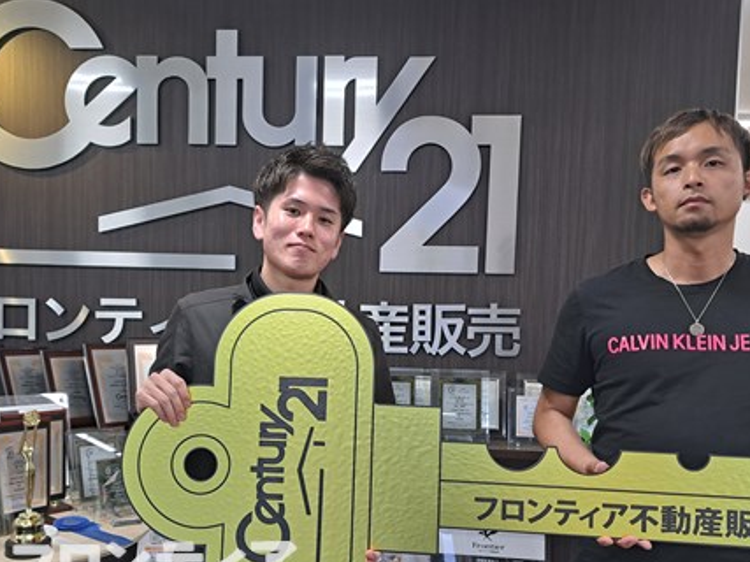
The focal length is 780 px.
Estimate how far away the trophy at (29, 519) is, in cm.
211.9
